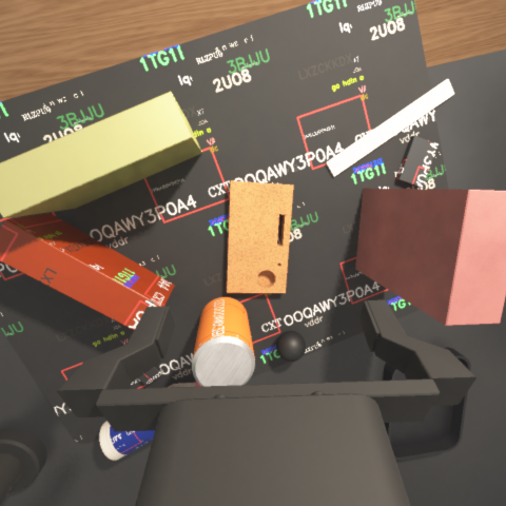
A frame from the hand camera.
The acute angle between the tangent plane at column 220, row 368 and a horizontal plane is 0 degrees.
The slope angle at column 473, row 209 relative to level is 0 degrees.
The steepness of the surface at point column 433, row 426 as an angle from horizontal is 0 degrees.
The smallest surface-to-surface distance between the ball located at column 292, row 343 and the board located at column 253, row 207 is 5.8 centimetres.
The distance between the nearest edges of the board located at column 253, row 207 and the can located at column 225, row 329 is 1.0 centimetres.
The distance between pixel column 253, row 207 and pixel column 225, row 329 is 15.7 centimetres.
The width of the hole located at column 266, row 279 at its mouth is 2.6 centimetres.
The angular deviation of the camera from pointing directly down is 13 degrees.
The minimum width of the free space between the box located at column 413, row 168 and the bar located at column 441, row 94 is 1.5 centimetres.
